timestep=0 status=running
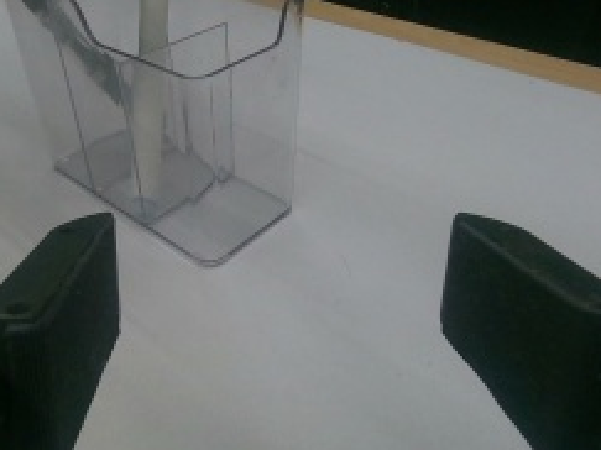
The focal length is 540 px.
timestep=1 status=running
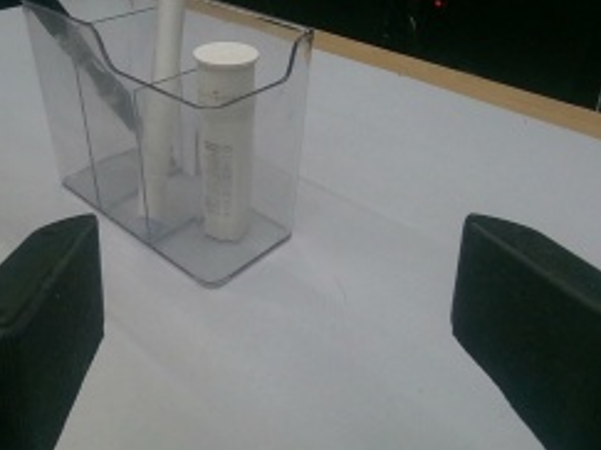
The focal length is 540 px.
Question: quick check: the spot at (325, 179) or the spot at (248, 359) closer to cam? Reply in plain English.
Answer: It looks like the spot at (248, 359) is nearer.

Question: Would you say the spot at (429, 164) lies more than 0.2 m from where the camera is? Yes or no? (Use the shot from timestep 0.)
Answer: Yes

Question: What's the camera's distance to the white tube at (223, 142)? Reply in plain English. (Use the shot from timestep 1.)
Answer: About 0.196 m.

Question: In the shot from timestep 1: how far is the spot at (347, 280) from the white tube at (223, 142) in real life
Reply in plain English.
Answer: Straight line: 0.090 m.

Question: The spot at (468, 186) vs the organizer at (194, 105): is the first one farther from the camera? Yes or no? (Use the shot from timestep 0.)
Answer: Yes

